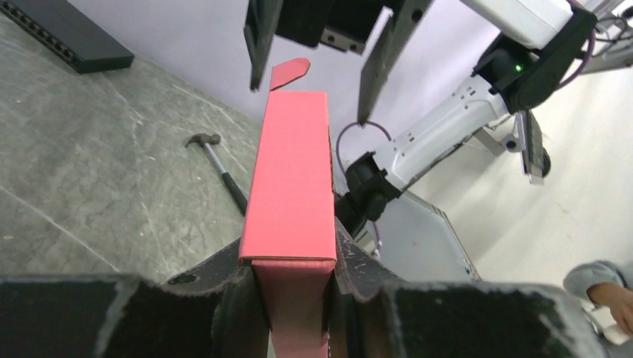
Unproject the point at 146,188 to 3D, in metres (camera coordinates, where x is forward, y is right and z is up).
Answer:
(0.402, -0.212, -0.009)

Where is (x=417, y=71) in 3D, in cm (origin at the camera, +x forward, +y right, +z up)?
(73.0, 23.2, 24.8)

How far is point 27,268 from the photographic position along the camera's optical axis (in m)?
0.270

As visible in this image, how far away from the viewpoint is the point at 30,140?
1.147 feet

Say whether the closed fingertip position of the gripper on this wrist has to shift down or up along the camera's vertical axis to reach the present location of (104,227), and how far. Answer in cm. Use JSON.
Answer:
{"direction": "down", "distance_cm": 3.1}

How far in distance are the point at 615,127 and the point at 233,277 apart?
1.562 metres

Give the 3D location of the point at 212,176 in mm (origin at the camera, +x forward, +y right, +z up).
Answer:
(495, -159, 7)

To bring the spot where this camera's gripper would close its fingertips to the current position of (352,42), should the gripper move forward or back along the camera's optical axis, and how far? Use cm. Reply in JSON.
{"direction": "forward", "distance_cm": 11.8}

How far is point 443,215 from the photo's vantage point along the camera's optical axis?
1.076m

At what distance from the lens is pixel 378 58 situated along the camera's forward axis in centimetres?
22.6

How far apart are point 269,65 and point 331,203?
65.5 centimetres

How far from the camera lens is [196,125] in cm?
56.0

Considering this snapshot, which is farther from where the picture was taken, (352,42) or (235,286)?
(352,42)

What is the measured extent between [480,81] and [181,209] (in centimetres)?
44.3

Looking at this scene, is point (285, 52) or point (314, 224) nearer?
point (314, 224)

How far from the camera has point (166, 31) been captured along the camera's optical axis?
0.632 metres

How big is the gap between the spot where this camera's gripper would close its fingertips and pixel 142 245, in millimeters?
274

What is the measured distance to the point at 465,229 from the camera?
1.428m

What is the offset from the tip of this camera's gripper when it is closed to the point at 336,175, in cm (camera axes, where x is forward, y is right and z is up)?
(61.2, 5.5, 3.0)

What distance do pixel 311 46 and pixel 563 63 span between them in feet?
1.124

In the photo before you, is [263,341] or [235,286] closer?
[235,286]

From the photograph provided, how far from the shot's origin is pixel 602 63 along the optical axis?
628 millimetres

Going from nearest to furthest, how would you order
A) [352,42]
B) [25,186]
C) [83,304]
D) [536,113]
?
1. [83,304]
2. [352,42]
3. [25,186]
4. [536,113]

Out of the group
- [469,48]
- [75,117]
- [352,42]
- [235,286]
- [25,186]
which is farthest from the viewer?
[469,48]

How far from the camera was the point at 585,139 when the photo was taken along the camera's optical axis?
3.843 feet

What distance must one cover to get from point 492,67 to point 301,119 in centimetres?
43.4

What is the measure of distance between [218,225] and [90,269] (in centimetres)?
15.7
